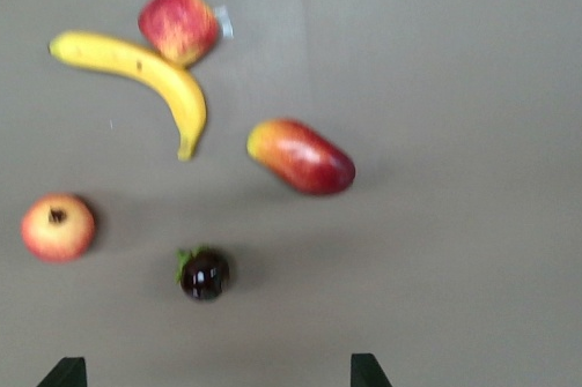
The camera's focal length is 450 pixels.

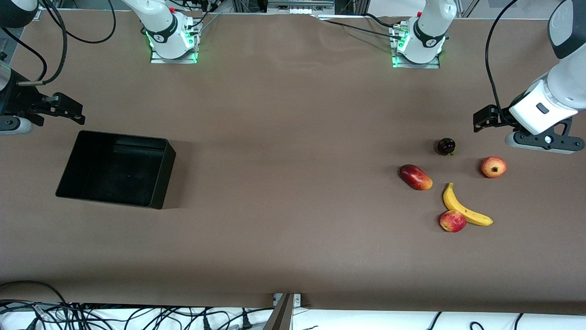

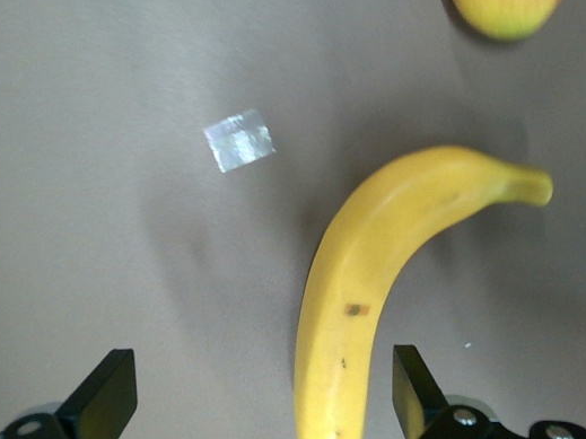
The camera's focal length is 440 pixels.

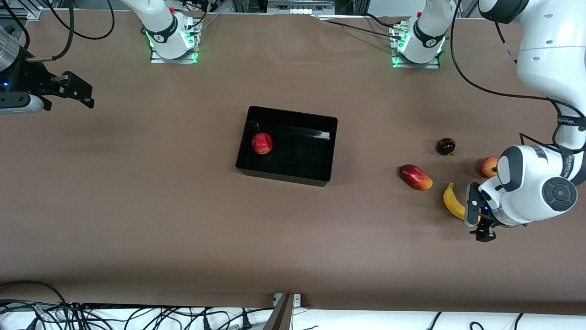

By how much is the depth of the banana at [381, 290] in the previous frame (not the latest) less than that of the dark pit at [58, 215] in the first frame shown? 28.3 centimetres.
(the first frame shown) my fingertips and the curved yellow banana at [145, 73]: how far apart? 37.3 centimetres.
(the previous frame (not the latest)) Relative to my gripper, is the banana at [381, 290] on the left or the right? Right.
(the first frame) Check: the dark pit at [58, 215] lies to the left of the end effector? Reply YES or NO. YES.
